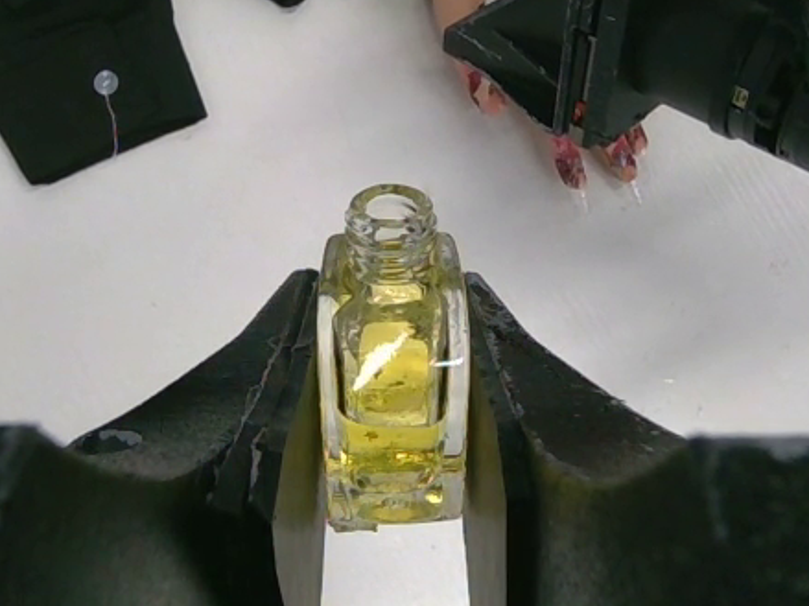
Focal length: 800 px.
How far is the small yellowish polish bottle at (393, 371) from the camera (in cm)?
12.0
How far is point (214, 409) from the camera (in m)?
0.083
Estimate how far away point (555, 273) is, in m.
0.400
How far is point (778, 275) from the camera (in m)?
0.417
